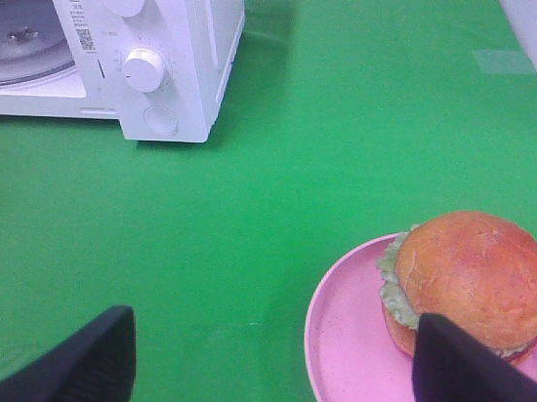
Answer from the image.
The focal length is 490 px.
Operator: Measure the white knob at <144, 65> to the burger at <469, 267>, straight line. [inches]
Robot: 12.6 in
